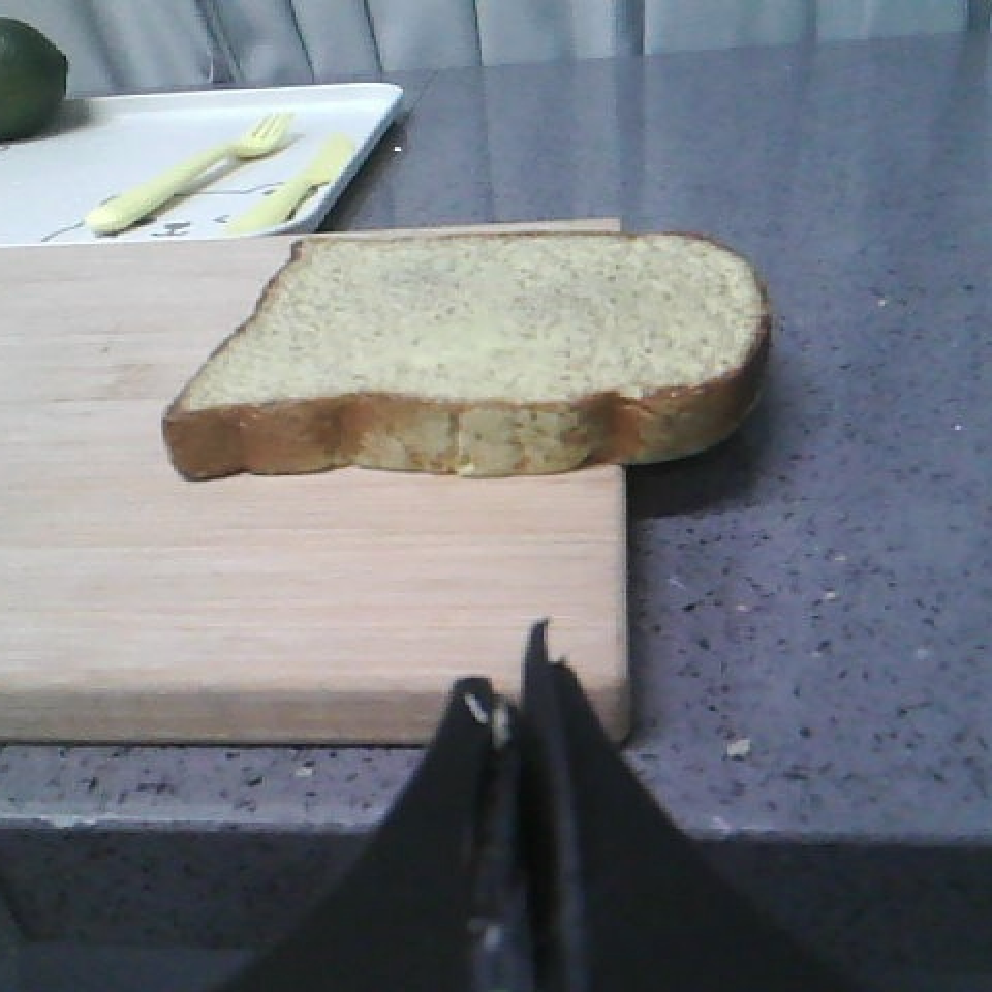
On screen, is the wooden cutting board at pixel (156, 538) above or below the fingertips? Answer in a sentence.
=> In the photo, the wooden cutting board at pixel (156, 538) is above the fingertips.
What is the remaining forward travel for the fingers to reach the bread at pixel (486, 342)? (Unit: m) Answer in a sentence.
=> Along the gripper's pointing direction, the bread at pixel (486, 342) lies ahead of the fingertips by 0.16m.
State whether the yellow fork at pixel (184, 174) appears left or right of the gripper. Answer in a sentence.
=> Relative to my fingers, the yellow fork at pixel (184, 174) is on my left.
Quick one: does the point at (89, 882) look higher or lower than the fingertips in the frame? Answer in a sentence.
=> The point at (89, 882) is lower in the frame.
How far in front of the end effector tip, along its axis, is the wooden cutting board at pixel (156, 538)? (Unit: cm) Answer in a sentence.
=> Along the gripper's pointing direction, the wooden cutting board at pixel (156, 538) lies ahead of the fingertips by 11cm.
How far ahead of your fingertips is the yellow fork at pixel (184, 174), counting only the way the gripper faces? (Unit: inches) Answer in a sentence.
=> Along the tool axis, the yellow fork at pixel (184, 174) sits beyond the tool tip by 16in.
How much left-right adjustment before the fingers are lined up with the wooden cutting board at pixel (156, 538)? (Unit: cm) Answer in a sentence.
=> I need to move sideways to line up with the wooden cutting board at pixel (156, 538), and the move is 8cm to the left.
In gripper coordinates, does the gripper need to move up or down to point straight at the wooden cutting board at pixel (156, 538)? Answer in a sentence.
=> In gripper coordinates, the vertical direction toward the wooden cutting board at pixel (156, 538) is down.
